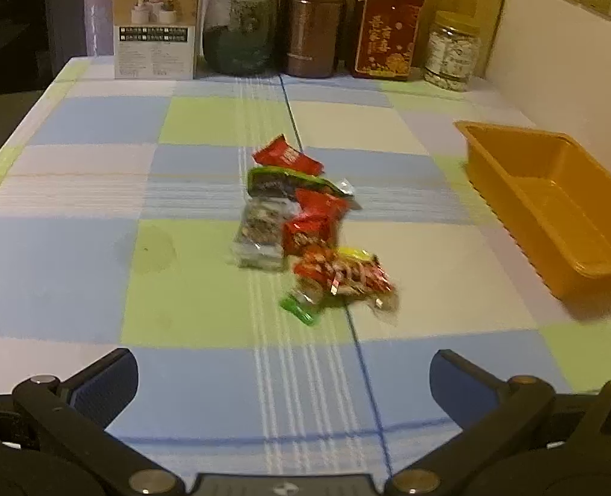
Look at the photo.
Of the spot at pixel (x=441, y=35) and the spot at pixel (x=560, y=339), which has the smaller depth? It's the spot at pixel (x=560, y=339).
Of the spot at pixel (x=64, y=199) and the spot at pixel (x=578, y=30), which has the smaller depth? It's the spot at pixel (x=64, y=199).
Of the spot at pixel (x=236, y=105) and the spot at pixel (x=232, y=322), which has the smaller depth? It's the spot at pixel (x=232, y=322).
